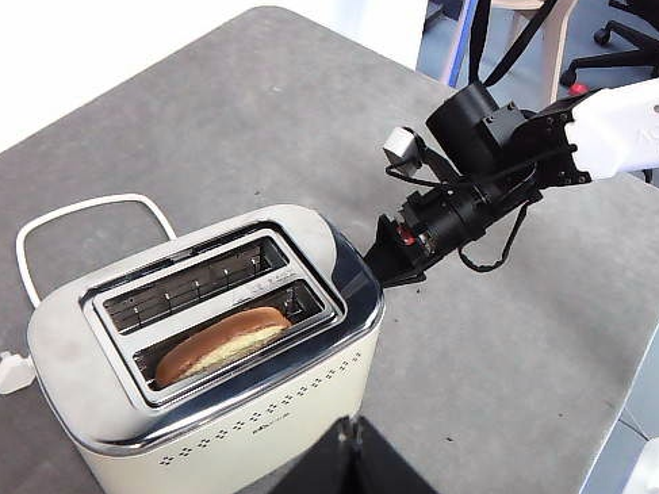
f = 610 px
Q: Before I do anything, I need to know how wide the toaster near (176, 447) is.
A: 24.3 centimeters
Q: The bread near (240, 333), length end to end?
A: 9.8 centimeters
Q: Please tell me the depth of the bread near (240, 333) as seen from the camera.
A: 43.2 centimeters
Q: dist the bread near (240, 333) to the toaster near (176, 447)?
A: 8.7 centimeters
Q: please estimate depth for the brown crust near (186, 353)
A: 42.1 centimeters
